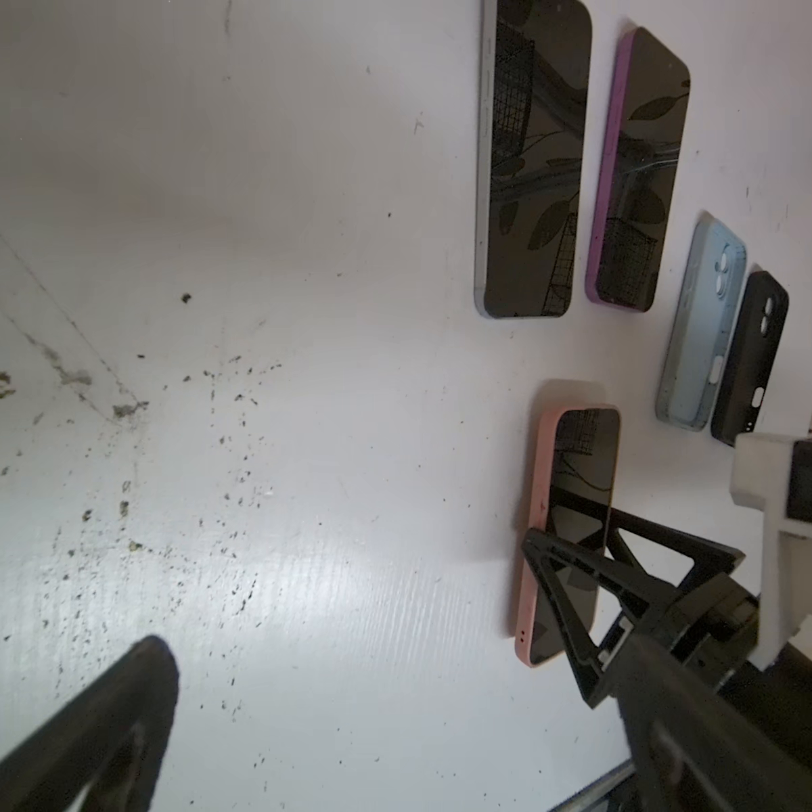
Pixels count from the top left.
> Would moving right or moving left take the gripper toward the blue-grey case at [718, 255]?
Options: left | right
right
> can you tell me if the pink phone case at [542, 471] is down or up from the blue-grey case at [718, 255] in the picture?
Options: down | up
down
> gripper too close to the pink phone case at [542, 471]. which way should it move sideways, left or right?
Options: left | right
left
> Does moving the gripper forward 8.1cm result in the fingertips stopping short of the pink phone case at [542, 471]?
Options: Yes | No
Yes
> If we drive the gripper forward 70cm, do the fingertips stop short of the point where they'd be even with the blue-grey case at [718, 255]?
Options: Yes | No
No
